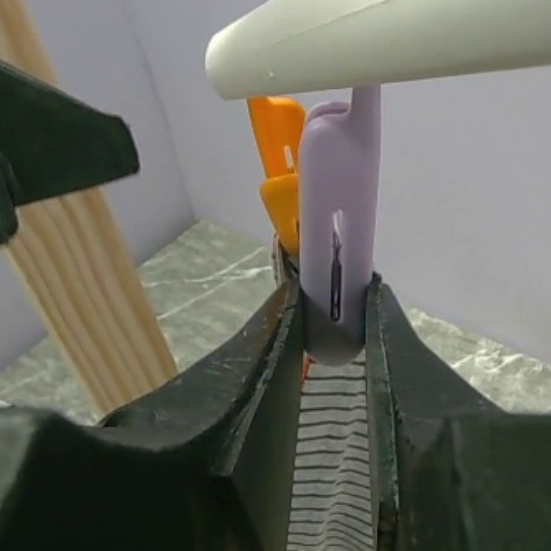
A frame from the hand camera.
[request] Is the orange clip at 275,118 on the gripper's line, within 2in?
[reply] yes
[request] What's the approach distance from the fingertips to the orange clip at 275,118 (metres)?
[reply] 0.046m
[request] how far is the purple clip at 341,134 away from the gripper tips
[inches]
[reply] 1.8in
